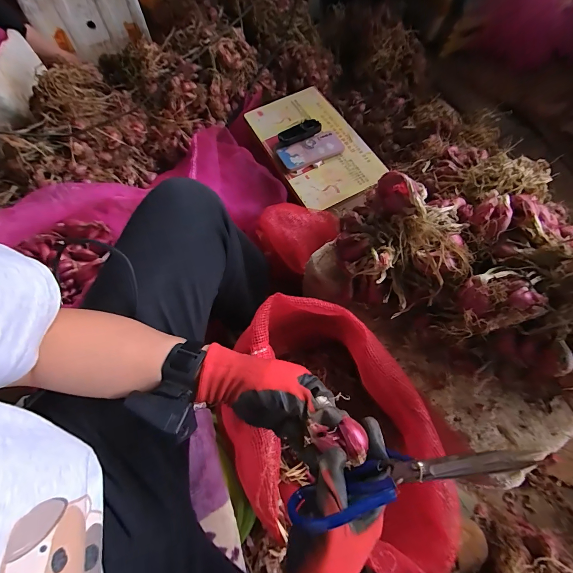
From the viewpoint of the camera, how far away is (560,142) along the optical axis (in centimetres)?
106.9

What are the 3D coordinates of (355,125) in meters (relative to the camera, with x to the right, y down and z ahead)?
(0.221, -0.511, 0.981)

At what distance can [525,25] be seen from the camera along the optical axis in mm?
1220

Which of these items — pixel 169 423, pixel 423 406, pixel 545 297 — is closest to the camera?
pixel 169 423

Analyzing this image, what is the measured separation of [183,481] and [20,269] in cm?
28.5

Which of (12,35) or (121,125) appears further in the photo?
(12,35)

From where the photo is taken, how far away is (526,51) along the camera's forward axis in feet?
4.152

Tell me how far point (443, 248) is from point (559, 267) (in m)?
0.124

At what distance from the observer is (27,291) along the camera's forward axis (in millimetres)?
261

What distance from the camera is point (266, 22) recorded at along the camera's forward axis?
3.215 feet

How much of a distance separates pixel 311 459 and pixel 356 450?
50 millimetres

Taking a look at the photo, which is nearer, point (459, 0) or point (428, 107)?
point (428, 107)

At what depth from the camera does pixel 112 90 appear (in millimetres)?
852

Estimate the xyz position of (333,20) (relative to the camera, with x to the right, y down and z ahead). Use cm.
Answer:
(16.0, -90.6, 105.2)

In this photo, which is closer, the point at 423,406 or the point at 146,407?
the point at 146,407

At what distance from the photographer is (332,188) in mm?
761

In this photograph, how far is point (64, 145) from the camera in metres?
0.786

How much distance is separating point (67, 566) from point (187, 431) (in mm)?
113

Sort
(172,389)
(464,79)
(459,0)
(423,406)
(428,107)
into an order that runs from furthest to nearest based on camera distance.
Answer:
1. (464,79)
2. (459,0)
3. (428,107)
4. (423,406)
5. (172,389)

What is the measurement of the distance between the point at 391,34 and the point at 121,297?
3.943 ft

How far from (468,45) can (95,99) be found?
1419mm

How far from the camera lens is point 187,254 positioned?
37.3cm

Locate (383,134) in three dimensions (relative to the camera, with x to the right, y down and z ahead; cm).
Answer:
(29.0, -45.5, 92.6)
